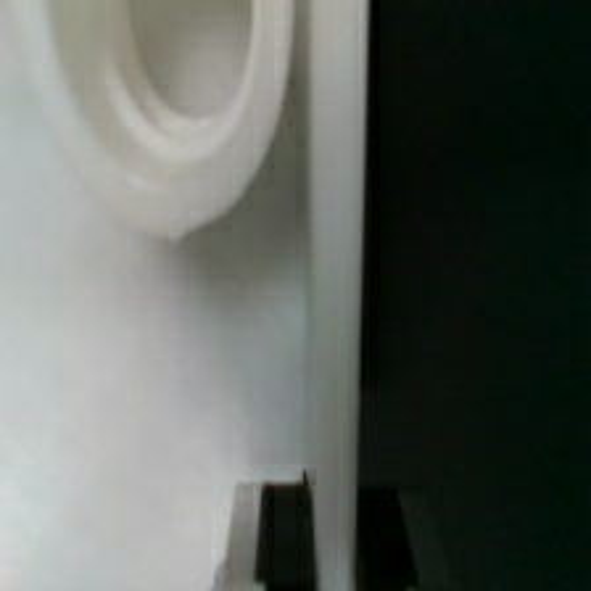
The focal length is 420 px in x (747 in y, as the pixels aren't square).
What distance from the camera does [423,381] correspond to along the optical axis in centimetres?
11.6

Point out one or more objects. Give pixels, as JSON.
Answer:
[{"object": "black table", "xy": [489, 291]}]

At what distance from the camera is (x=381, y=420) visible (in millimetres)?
117

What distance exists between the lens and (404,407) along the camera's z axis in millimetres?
117
